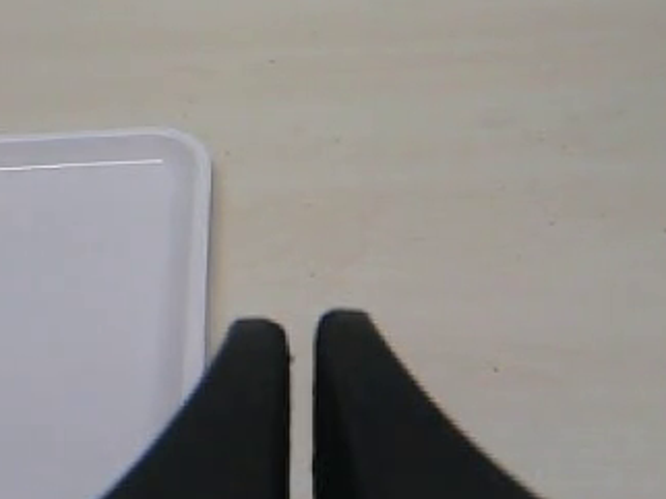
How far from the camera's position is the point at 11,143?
474mm

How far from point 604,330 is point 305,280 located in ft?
0.378

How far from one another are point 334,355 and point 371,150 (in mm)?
383

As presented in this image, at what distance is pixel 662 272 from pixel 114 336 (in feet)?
0.711

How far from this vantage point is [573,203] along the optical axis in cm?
45.1

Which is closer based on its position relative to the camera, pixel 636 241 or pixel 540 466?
pixel 540 466

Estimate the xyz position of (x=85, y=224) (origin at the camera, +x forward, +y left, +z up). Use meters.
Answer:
(0.444, 0.109, 0.011)

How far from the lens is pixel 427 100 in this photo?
0.515m

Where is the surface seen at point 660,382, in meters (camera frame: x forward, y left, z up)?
(0.376, -0.114, -0.046)

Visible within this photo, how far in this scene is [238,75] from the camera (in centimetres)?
53.7

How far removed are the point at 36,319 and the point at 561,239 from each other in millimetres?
217

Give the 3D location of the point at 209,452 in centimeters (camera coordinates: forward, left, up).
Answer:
(8.5, 1.0, -1.6)

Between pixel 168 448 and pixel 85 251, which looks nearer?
pixel 168 448

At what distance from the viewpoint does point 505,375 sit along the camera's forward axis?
0.377m

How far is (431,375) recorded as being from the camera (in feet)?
1.237

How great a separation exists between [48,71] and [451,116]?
0.719 ft

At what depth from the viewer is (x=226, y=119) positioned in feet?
1.654

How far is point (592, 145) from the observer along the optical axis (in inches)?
19.05

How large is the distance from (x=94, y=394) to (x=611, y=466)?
0.179m

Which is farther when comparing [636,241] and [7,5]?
[7,5]

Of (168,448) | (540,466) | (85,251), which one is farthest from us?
(85,251)

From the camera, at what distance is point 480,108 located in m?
0.508

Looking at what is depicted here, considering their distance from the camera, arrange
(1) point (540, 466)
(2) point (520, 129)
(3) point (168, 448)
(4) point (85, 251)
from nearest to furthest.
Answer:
(3) point (168, 448) < (1) point (540, 466) < (4) point (85, 251) < (2) point (520, 129)
